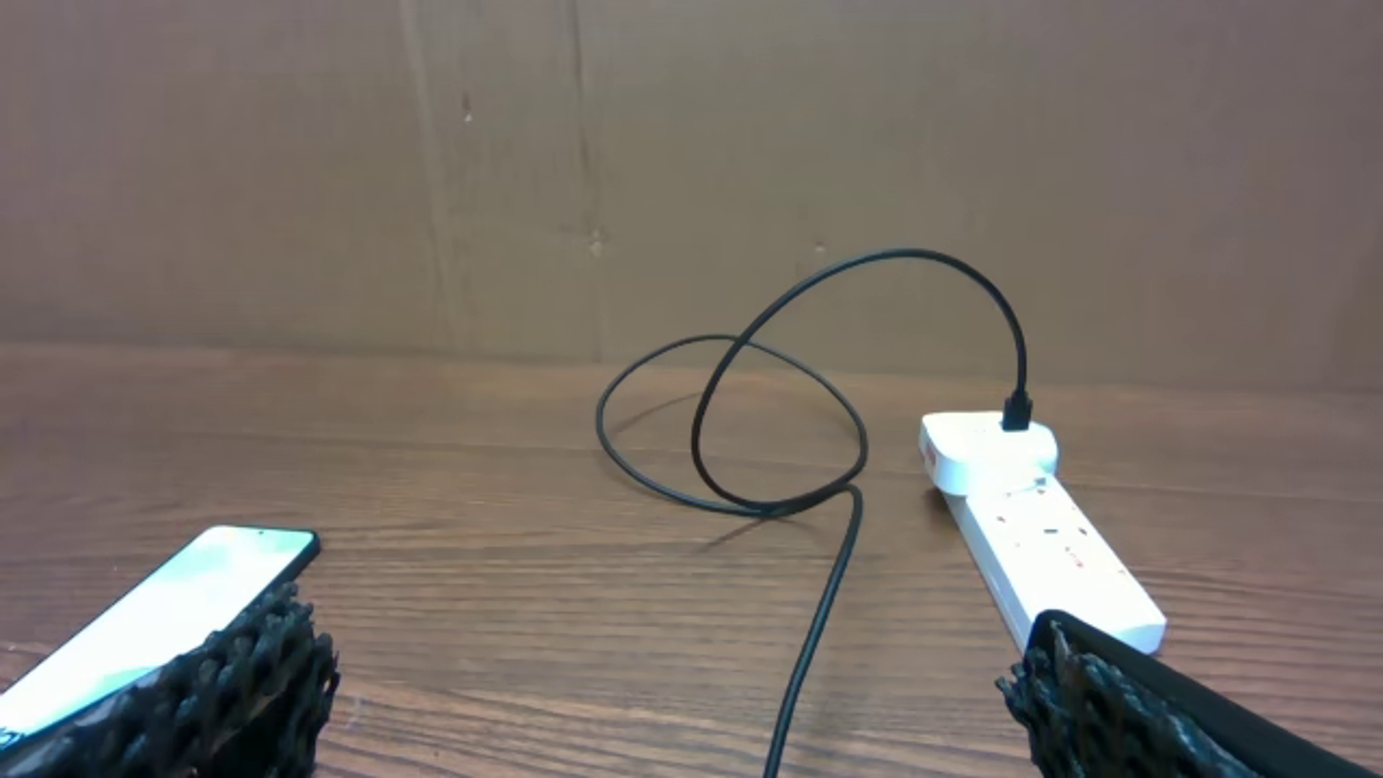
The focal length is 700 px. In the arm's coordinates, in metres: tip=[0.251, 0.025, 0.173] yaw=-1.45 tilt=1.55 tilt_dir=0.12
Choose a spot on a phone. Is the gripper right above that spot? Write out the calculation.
Phone: pixel (163, 606)
Spot straight below the gripper: below the image
Error right in the image ≈ -0.275 m
Error up in the image ≈ 0.201 m
Image right, in the arm's axes = (cos(yaw), sin(yaw)) = (cos(-1.45), sin(-1.45)) = (0.121, -0.993)
Image up, in the arm's axes = (-sin(yaw), cos(yaw)) = (0.993, 0.121)
Move = error right × image right + error up × image up = -0.275 × (0.121, -0.993) + 0.201 × (0.993, 0.121) = (0.166, 0.297) m
Goal = tip + move = (0.251, 0.025) + (0.166, 0.297) = (0.417, 0.322) m
Distance to move = √(0.166² + 0.297²) = 0.340 m
Lined up (within 0.02 m)? 0.340 ≥ 0.02, so no
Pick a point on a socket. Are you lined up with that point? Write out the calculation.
Socket: pixel (1038, 530)
Spot straight below the gripper: below the image
Error right in the image ≈ 0.183 m
Error up in the image ≈ 0.233 m
Image right, in the arm's axes = (cos(yaw), sin(yaw)) = (cos(-1.45), sin(-1.45)) = (0.121, -0.993)
Image up, in the arm's axes = (-sin(yaw), cos(yaw)) = (0.993, 0.121)
Move = error right × image right + error up × image up = 0.183 × (0.121, -0.993) + 0.233 × (0.993, 0.121) = (0.254, -0.154) m
Goal = tip + move = (0.251, 0.025) + (0.254, -0.154) = (0.505, -0.129) m
Distance to move = √(0.254² + (-0.154)²) = 0.297 m
Lined up (within 0.02 m)? 0.297 ≥ 0.02, so no
